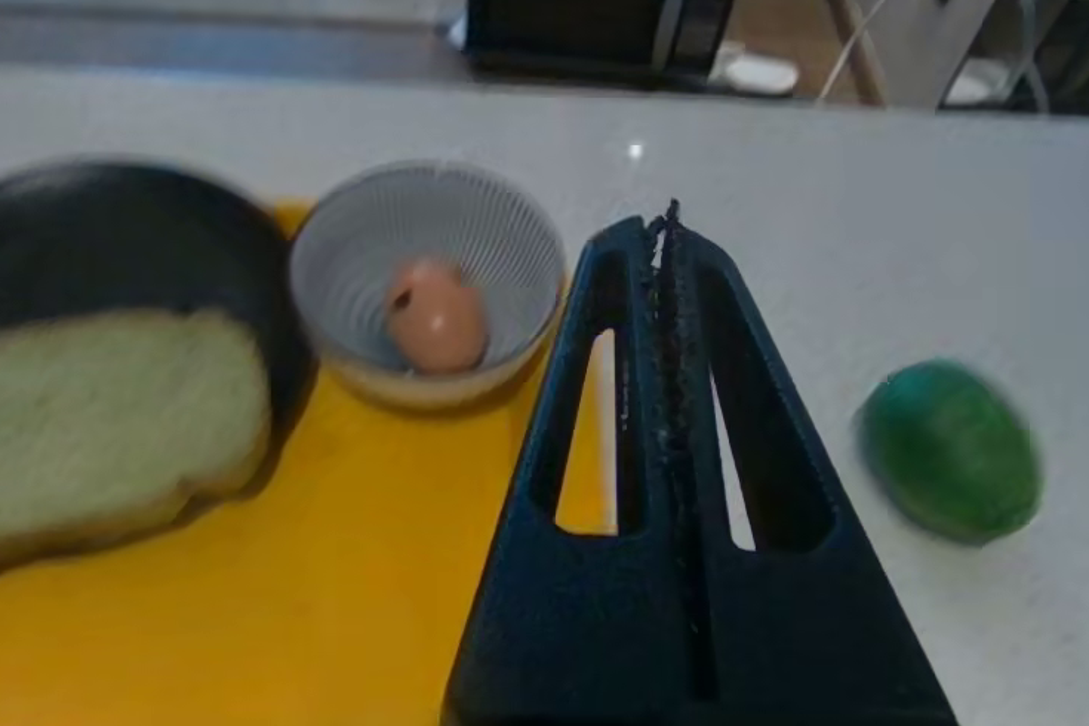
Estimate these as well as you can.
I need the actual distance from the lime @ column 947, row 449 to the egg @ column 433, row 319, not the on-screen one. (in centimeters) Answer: 21.8
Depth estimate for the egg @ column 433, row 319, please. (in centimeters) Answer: 40.1
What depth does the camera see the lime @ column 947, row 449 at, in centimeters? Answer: 39.3
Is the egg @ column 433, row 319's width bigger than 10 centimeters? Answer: no
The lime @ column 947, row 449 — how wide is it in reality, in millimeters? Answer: 62
